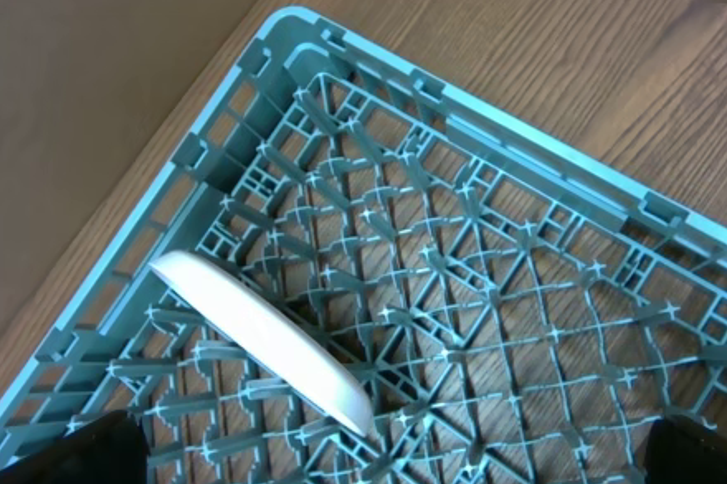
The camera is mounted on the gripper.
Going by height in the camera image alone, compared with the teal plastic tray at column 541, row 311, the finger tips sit lower.
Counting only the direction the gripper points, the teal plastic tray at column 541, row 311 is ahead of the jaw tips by 30.7 centimetres.
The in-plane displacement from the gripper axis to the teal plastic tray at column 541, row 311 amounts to 11.7 centimetres to the right and 16.1 centimetres down.
